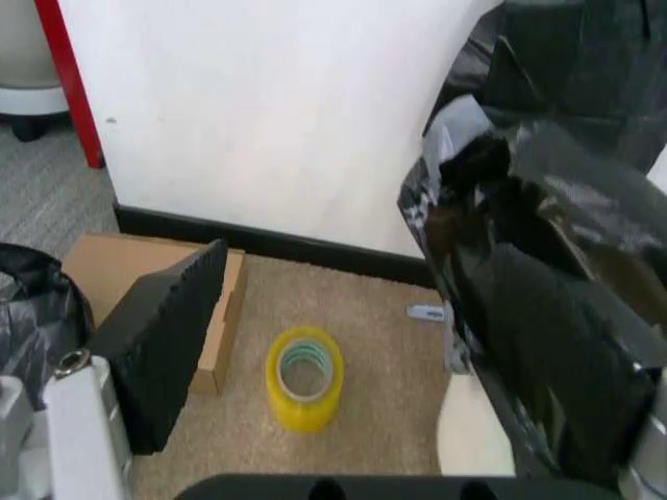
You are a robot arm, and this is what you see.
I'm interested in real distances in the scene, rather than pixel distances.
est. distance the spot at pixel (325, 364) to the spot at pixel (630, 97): 50.5cm
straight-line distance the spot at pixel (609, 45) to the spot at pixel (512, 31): 11.6cm
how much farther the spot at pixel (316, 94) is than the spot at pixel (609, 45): 12.9cm
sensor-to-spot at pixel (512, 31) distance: 40.3cm
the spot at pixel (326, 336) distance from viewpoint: 56.3cm
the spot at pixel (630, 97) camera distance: 43.7cm
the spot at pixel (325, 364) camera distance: 55.3cm
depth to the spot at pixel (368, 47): 48.8cm
